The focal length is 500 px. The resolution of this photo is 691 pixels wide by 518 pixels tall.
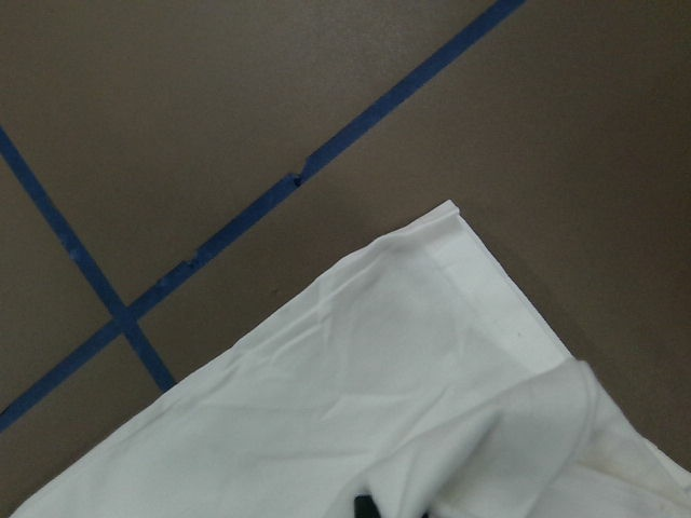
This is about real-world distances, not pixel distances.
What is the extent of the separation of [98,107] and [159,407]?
17.7 cm

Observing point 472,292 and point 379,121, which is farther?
point 379,121

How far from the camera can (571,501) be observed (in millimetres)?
219

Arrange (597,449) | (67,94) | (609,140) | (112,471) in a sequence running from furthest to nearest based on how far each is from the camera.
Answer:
(67,94) → (112,471) → (609,140) → (597,449)

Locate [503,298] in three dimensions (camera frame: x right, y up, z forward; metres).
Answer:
(0.077, -0.020, 0.244)

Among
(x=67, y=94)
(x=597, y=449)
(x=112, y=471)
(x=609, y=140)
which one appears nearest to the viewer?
(x=597, y=449)

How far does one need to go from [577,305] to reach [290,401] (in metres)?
0.150

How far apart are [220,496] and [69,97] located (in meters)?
0.244

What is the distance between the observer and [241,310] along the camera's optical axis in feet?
0.882

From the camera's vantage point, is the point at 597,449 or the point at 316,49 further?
the point at 316,49

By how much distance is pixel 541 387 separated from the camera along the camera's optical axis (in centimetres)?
23.6

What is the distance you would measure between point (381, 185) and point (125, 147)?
0.150 meters

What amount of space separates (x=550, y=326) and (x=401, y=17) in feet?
0.589

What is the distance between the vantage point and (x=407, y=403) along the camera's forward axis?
0.813 feet

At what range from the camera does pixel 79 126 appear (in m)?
0.294

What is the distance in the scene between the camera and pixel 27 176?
0.296 m

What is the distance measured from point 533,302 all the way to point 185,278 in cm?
18.4

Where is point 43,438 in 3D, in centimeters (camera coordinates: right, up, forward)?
(-17.0, -10.2, 28.0)

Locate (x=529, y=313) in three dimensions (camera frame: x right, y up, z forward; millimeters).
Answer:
(88, -27, 241)

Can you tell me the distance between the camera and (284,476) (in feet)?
0.837

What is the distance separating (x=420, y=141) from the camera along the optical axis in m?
0.262

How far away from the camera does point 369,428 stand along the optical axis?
0.250 metres
